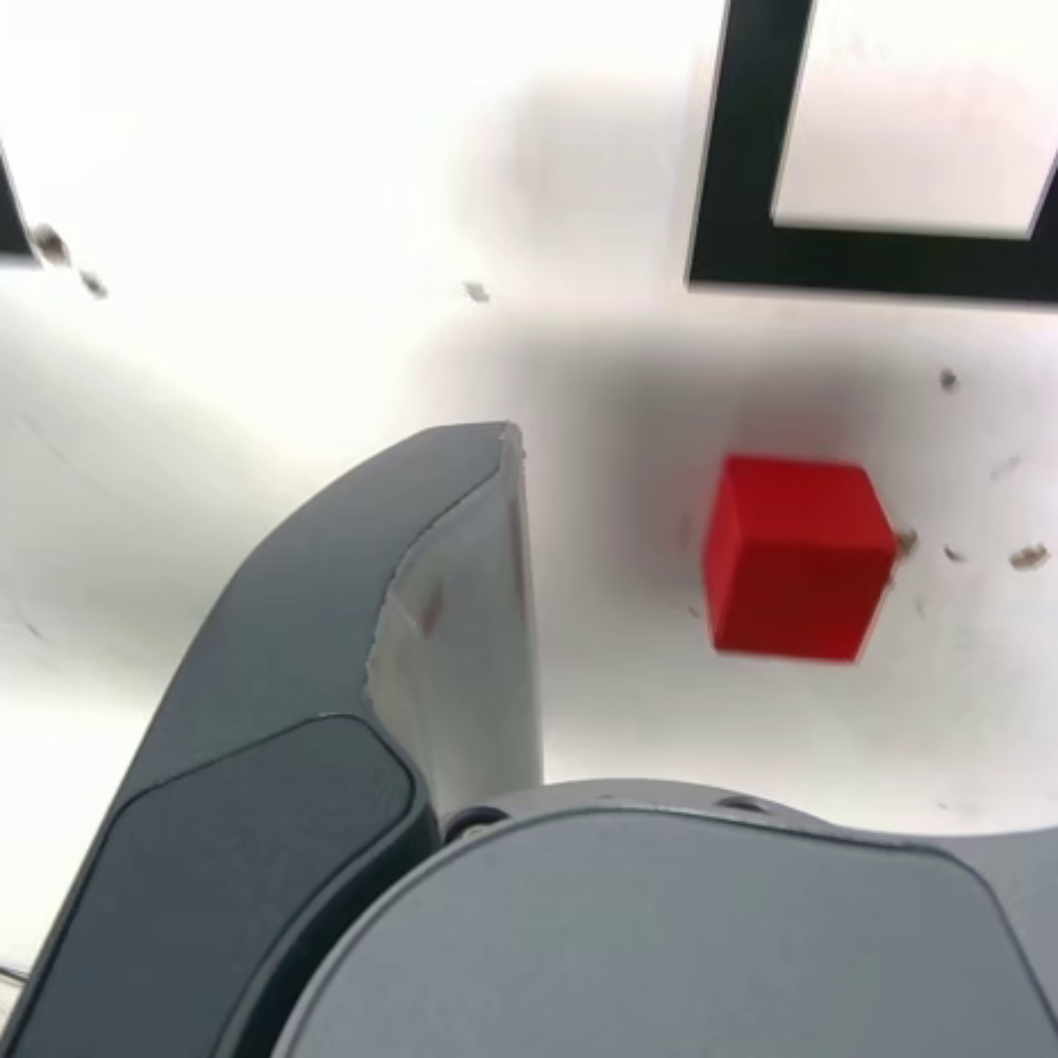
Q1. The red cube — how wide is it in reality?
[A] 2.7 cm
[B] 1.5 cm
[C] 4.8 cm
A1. [C] 4.8 cm

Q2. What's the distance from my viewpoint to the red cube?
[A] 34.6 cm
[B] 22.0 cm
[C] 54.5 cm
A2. [B] 22.0 cm

